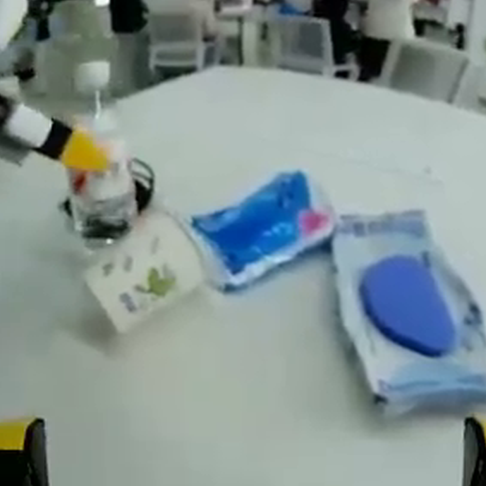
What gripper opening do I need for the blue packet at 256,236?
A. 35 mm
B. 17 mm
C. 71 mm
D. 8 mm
C.
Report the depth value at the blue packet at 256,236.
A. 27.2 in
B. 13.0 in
B.
